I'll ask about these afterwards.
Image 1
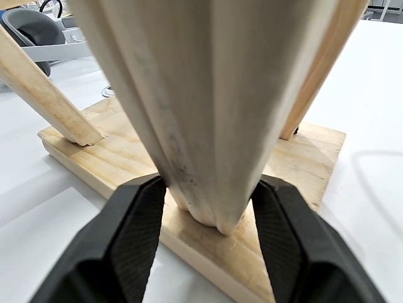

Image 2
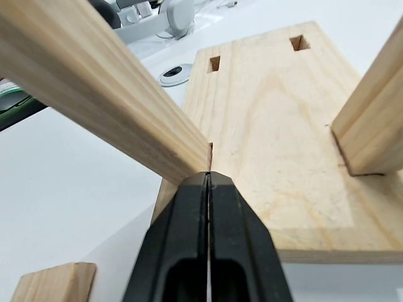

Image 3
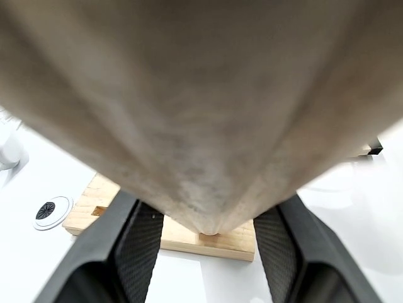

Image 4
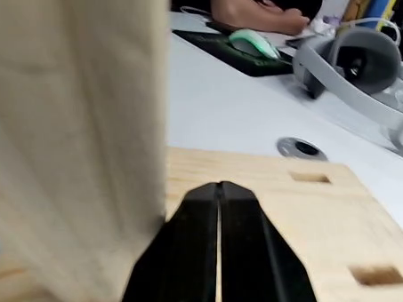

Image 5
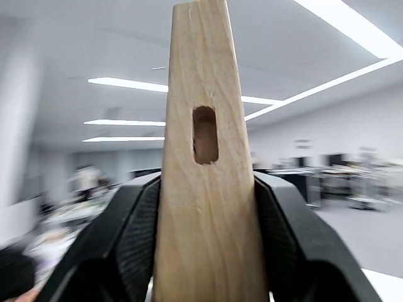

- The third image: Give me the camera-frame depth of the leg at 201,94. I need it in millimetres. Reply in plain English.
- About 33 millimetres from the camera.
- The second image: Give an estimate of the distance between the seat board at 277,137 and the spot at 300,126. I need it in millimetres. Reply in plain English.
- It comes to 15 millimetres.
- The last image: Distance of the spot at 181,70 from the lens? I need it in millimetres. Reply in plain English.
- 98 millimetres from the camera.
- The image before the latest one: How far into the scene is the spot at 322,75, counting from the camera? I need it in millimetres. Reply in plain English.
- The camera is 425 millimetres from the spot at 322,75.
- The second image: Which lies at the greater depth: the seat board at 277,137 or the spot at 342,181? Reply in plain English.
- The more distant is the seat board at 277,137.
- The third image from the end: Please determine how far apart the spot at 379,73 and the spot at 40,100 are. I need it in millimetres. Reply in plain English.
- Straight line: 59 millimetres.
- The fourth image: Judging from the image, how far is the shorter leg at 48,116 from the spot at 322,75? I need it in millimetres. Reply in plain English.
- It comes to 442 millimetres.
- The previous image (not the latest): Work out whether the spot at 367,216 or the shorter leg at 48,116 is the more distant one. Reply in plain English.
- Farther: the spot at 367,216
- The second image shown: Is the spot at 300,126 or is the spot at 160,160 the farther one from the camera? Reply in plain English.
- The spot at 300,126 sits farther back.
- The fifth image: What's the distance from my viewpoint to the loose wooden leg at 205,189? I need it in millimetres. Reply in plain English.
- I'd say 76 millimetres.
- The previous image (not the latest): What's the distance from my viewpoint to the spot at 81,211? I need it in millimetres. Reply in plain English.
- It's 70 millimetres away.
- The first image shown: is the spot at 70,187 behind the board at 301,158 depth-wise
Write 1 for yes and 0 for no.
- 1
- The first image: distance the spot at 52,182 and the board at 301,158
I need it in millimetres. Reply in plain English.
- It's about 216 millimetres.
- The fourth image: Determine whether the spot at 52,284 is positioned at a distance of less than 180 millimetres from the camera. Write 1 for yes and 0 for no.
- 1
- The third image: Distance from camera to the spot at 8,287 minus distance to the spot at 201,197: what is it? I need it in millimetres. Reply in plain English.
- Close to 138 millimetres.
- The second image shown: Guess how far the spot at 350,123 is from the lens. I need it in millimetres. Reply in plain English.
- Estimated at 90 millimetres.
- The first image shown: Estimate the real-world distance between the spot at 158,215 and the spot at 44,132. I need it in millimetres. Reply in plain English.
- approx 193 millimetres
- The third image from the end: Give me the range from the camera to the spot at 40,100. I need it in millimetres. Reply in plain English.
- Approximately 35 millimetres.
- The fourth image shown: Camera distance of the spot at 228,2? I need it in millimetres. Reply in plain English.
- The depth is 825 millimetres.
